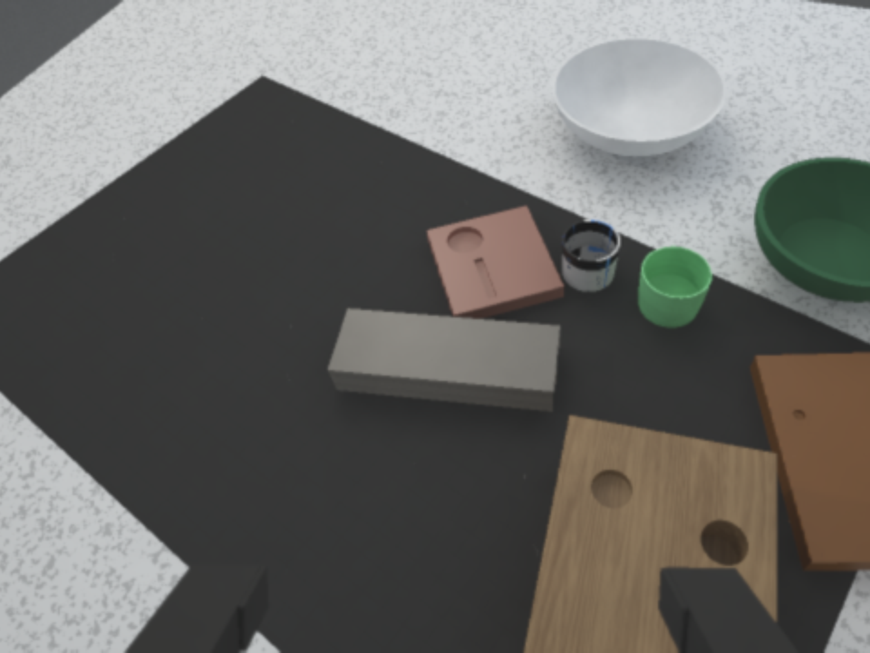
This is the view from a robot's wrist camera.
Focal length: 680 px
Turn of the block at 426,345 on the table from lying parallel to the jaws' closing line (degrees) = 9
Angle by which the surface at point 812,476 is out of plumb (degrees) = 90
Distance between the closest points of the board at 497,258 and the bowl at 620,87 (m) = 0.079
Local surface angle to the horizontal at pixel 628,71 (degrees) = 47
